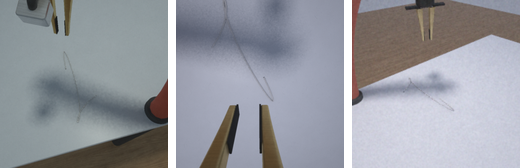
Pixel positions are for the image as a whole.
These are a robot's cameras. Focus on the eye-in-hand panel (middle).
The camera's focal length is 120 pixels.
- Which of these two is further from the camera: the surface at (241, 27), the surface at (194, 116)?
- the surface at (194, 116)
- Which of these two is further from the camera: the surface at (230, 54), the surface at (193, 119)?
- the surface at (193, 119)
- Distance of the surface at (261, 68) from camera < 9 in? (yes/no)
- no
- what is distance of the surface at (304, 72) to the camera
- 14.0 in
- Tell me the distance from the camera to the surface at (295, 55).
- 13.2 in
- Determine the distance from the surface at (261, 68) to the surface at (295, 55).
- 4.0 in
